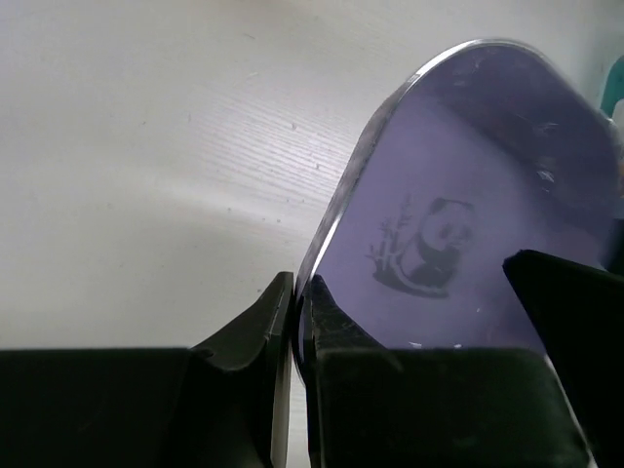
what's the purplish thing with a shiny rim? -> a plate
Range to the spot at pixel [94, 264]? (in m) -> 0.281
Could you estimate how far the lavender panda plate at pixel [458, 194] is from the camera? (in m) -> 0.162
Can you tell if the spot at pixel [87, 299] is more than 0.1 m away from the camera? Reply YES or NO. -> YES
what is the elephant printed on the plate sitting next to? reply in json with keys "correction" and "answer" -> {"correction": "the printed animal is a panda, not an elephant", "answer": "some bamboo"}
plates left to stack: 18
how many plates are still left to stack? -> 18 plates
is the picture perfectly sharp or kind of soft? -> kind of soft
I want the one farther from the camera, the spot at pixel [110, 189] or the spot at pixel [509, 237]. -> spot at pixel [110, 189]
